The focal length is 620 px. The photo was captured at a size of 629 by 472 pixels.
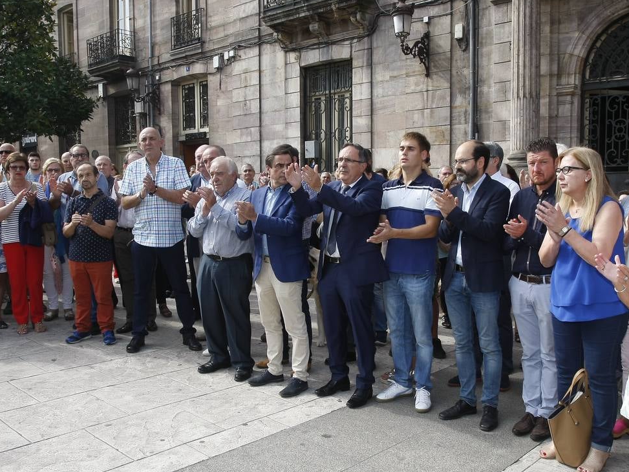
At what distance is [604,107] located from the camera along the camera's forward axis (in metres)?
10.3

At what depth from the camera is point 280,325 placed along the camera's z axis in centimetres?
540

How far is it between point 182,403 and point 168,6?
623 inches

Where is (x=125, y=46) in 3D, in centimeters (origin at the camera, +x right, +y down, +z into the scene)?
(-581, -583, 1977)

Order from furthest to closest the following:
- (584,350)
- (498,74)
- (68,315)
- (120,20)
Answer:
(120,20) → (498,74) → (68,315) → (584,350)

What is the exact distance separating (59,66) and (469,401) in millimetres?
16508

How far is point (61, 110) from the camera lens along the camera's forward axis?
1677cm

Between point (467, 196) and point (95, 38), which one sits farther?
point (95, 38)

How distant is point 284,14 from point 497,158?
10.4 metres

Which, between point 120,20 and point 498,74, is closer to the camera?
point 498,74

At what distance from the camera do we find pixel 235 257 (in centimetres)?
555

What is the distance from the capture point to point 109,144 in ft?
69.0

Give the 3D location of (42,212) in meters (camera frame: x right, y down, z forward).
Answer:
(-3.11, -0.27, 7.34)

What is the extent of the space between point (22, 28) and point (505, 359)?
15313 mm

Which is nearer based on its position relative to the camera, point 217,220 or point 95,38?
point 217,220

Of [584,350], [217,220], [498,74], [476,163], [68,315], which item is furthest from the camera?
[498,74]

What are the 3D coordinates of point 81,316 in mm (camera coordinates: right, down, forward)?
(-2520, 875, 6885)

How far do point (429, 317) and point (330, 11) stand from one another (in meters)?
10.5

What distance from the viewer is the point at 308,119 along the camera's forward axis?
49.0 ft

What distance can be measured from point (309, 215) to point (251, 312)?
3.74 m

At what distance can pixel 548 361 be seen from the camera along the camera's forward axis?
4.02 m

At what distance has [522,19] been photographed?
400 inches

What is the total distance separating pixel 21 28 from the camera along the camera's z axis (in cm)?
1605
